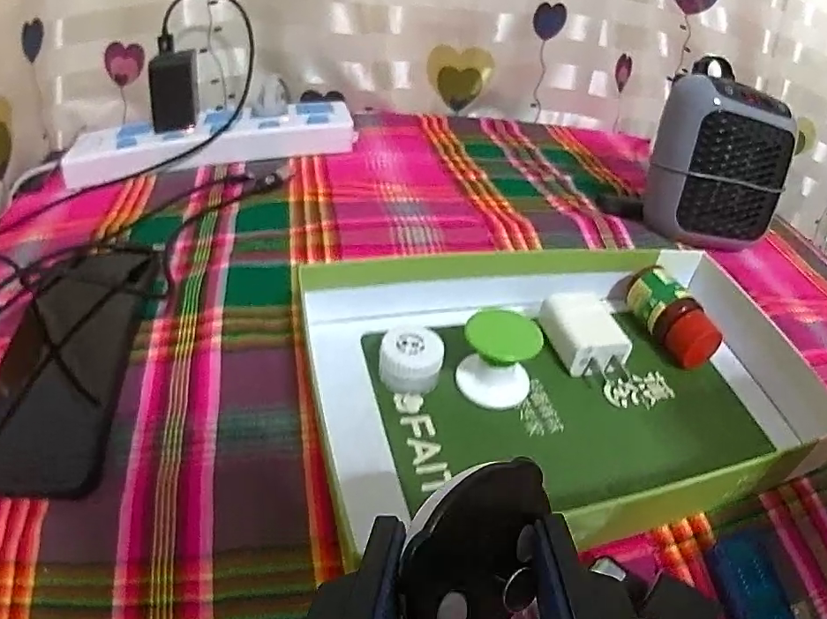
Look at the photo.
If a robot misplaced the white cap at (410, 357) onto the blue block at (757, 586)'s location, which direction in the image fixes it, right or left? Left.
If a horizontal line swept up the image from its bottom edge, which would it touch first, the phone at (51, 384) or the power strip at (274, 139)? The phone.
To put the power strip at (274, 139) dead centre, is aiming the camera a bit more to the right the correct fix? No.
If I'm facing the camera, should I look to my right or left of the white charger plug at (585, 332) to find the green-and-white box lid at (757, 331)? Left.
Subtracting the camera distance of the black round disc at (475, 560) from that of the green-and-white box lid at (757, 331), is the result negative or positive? Positive.
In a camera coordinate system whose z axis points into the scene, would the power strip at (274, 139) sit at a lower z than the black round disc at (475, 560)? No.
